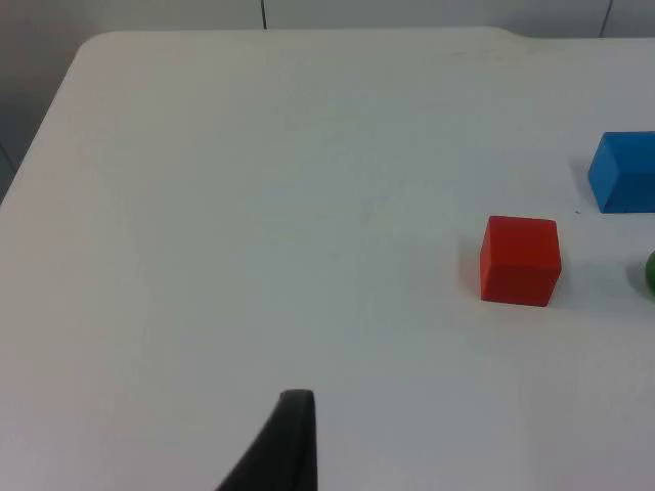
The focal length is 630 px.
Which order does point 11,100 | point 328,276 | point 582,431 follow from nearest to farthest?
point 582,431 < point 328,276 < point 11,100

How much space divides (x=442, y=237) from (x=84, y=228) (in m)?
0.305

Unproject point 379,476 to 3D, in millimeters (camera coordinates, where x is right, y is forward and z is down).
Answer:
(30, 394, 137)

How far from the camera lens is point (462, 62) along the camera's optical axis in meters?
0.696

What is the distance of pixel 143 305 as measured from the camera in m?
0.485

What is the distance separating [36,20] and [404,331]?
0.595 meters

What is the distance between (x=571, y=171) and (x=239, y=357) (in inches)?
13.59

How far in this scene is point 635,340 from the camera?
45.7 cm

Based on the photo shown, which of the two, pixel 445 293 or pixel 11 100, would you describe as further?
pixel 11 100

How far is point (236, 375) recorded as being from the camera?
0.443 m

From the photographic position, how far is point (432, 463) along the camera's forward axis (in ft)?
1.308

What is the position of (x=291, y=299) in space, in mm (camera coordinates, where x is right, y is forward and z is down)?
(-31, 486, 33)

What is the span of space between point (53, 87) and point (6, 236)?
0.356 meters

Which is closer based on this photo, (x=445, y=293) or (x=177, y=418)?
(x=177, y=418)

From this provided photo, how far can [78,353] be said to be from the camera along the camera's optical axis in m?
0.458

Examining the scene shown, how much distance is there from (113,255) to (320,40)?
0.370m

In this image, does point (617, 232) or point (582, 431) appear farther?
point (617, 232)

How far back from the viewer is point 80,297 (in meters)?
0.491

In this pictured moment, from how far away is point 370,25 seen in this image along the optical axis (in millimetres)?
747

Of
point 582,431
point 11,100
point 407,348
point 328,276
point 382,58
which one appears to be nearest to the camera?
point 582,431

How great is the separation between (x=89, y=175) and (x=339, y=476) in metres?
0.366

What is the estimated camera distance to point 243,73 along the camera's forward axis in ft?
2.272

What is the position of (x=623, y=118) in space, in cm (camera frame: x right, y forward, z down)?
(28.9, 62.6, -13.7)
